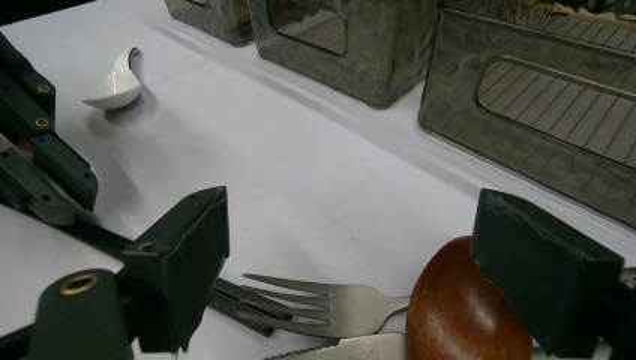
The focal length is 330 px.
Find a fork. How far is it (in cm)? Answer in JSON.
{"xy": [345, 311], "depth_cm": 14.0}
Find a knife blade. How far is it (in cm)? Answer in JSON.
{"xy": [372, 342], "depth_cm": 13.0}
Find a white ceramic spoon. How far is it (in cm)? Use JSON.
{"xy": [117, 90], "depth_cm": 26.6}
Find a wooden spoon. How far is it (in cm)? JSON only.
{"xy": [464, 326], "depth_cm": 11.3}
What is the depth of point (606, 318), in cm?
6.0
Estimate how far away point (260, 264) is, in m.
0.16
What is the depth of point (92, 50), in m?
0.35
